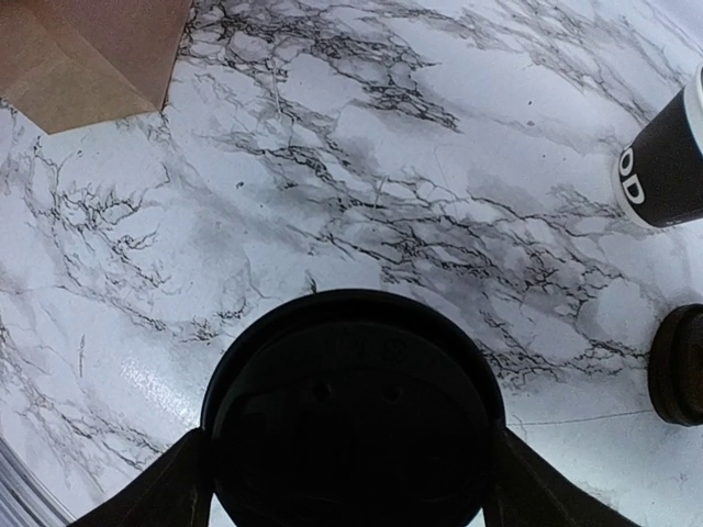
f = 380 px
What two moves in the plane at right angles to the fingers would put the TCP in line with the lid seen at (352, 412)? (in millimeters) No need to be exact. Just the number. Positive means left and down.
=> (-1, -16)
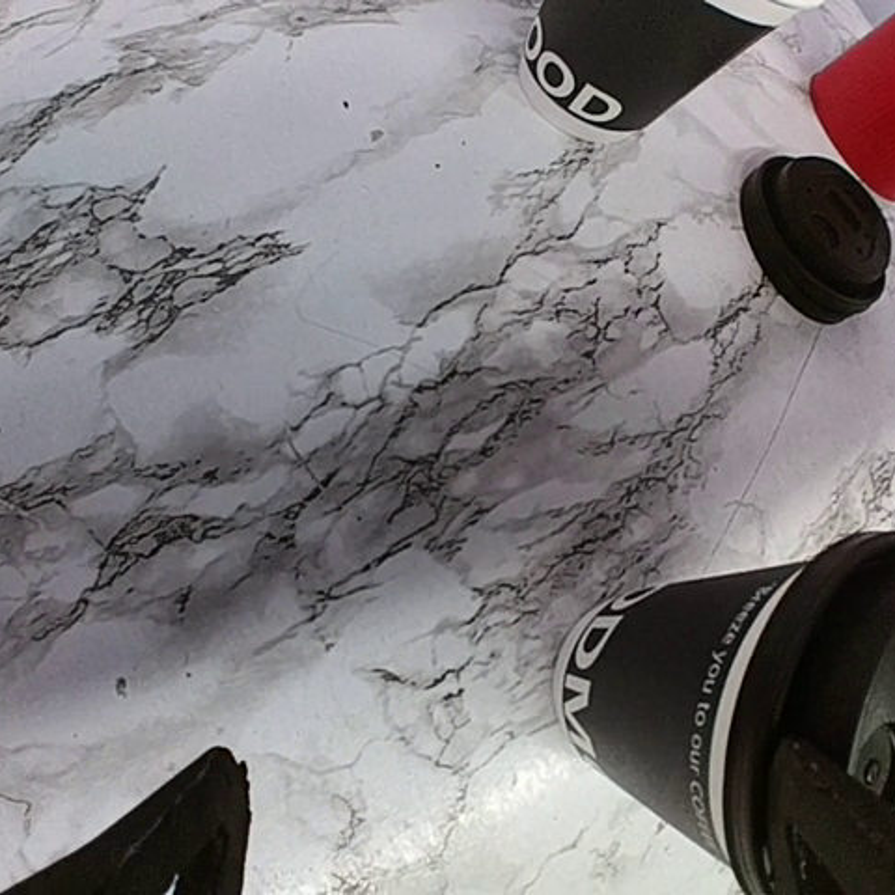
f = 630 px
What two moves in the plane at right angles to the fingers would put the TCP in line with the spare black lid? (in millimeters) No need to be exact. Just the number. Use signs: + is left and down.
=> (-143, -77)
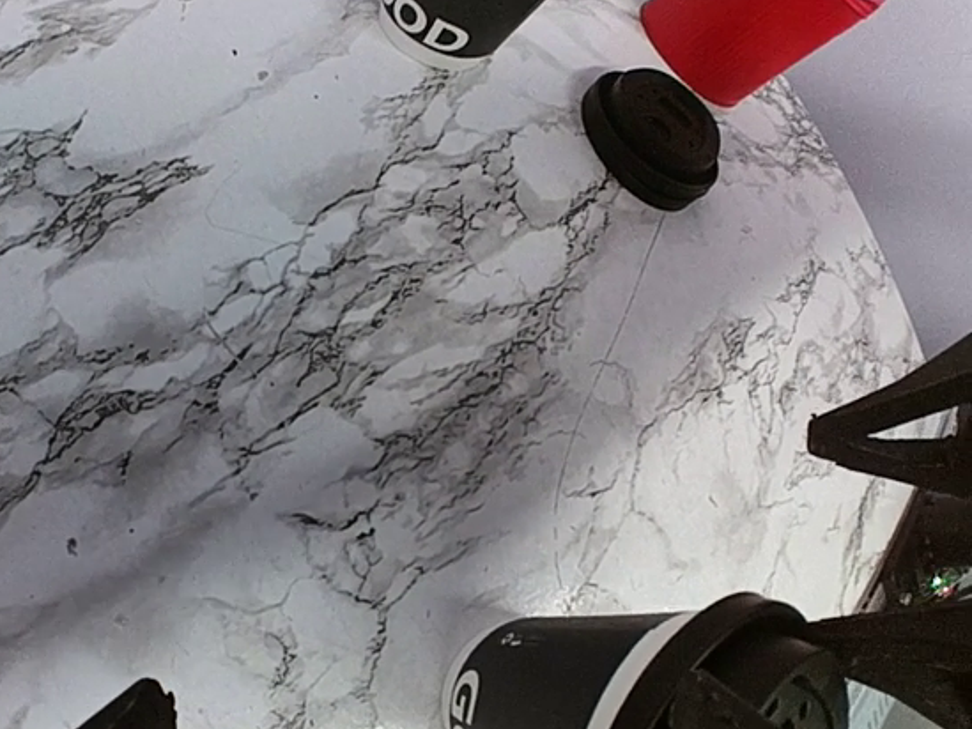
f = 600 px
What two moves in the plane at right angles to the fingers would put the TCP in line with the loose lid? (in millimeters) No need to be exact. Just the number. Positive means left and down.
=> (-122, -100)
